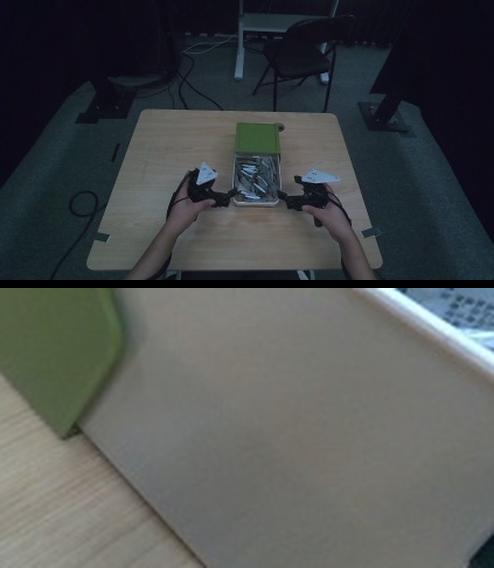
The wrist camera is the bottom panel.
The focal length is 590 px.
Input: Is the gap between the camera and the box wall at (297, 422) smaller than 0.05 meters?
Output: nope
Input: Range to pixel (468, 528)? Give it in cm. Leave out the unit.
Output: 8.9
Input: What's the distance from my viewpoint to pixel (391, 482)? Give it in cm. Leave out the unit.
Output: 9.4
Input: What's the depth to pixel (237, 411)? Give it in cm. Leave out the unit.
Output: 11.5
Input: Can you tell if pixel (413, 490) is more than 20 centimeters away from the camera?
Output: nope
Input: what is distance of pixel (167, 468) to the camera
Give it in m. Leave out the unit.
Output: 0.162
